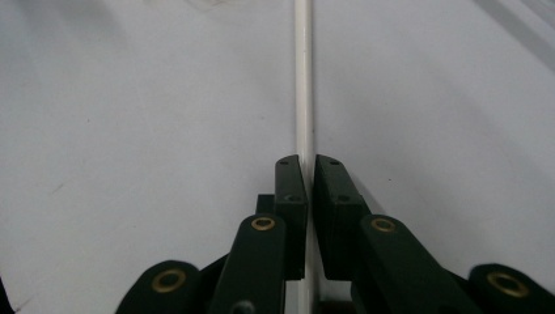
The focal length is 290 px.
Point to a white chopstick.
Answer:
[303,79]

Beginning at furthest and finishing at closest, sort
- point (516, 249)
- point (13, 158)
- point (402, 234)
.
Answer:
point (13, 158) → point (516, 249) → point (402, 234)

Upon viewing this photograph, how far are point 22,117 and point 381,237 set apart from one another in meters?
0.157

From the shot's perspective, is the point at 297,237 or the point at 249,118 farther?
the point at 249,118

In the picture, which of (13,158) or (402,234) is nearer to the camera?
(402,234)

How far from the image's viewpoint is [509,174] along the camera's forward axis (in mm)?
108

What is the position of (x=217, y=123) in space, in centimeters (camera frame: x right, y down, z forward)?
(-2.5, -1.4, 12.1)

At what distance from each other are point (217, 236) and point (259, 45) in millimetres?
87

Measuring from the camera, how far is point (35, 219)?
4.47 inches

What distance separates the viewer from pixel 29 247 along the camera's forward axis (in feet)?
0.361

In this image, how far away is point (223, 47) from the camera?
0.434 feet

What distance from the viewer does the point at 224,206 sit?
0.111m

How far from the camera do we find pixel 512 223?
0.103 metres

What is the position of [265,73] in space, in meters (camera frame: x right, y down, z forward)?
(-0.005, -0.037, 0.127)

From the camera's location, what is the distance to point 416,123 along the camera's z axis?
116mm

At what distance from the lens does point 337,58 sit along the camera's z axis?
0.418 feet

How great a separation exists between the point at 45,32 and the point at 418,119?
7.17 inches

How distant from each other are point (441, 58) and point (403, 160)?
52 millimetres
